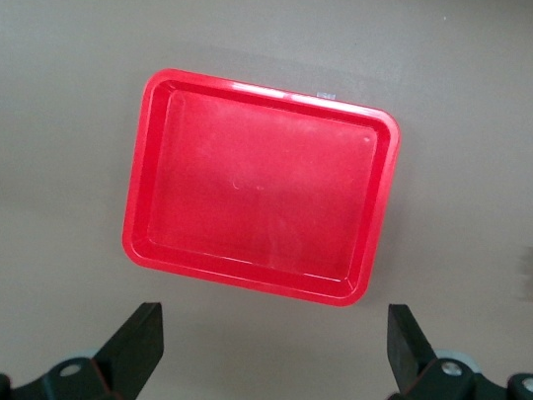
In the gripper's forward direction, the gap from the tips to the tray at (262,282) measures 33.3 centimetres.
The sideways correction needed to align the end effector with the tray at (262,282) is 4.1 centimetres left.
